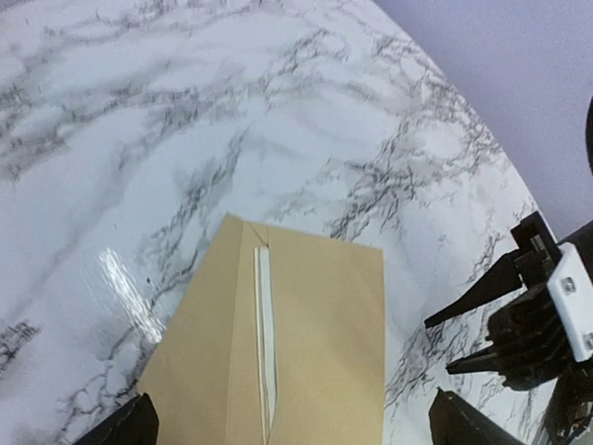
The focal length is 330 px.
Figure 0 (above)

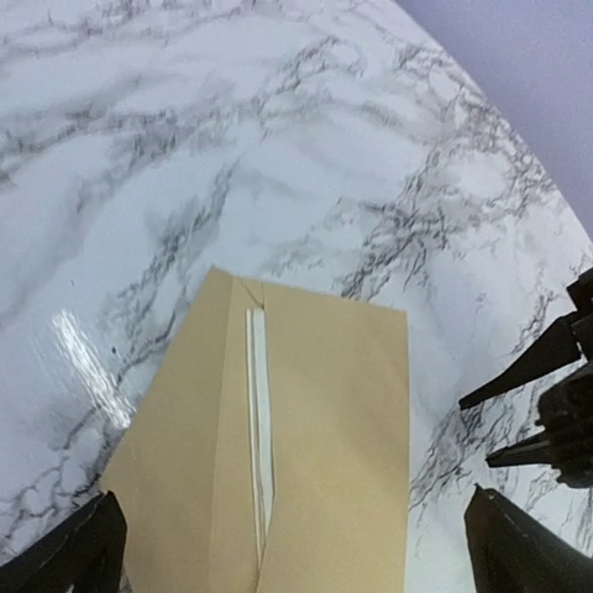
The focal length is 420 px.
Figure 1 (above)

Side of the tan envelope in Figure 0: left.
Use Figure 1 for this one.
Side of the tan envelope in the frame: left.
